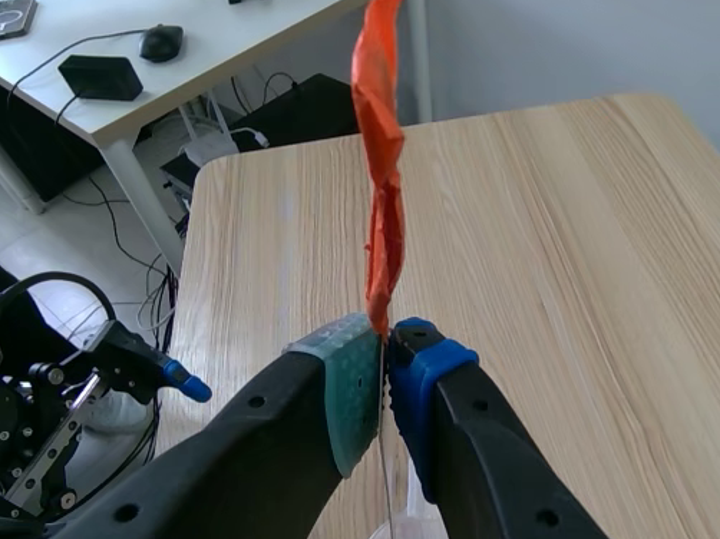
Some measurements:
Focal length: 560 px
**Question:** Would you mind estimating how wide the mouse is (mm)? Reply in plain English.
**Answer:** The mouse is approximately 63 mm in width.

